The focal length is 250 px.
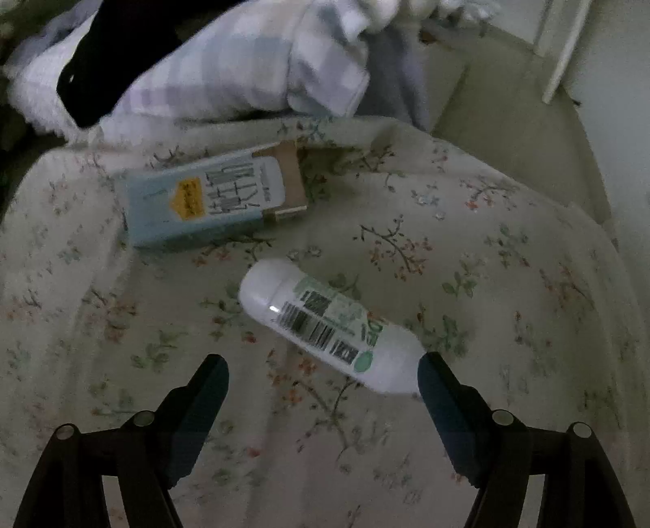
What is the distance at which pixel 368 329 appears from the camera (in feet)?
0.396

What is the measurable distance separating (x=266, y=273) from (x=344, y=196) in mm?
109

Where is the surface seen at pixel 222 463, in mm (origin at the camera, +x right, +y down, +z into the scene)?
(-60, 113, 116)

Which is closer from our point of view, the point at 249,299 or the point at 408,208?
the point at 249,299

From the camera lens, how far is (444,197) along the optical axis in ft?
0.702

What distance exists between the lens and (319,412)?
13.6cm

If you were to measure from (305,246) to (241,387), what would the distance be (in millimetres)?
105

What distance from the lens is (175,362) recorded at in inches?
5.71

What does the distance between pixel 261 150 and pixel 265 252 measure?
0.236ft

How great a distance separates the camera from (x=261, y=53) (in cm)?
13.2

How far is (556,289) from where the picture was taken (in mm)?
173

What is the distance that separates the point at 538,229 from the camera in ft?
0.653

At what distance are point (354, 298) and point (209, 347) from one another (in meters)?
0.098

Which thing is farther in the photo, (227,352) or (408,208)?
(408,208)

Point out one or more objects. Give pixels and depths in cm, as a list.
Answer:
- white plastic bottle [331,327]: 12.1 cm
- light blue carton [212,201]: 16.2 cm
- flowered bedspread [507,260]: 18.7 cm

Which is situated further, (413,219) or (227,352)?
(413,219)

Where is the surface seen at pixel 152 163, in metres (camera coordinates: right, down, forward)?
(-0.164, -0.098, 0.201)

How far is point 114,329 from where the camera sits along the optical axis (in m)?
0.152
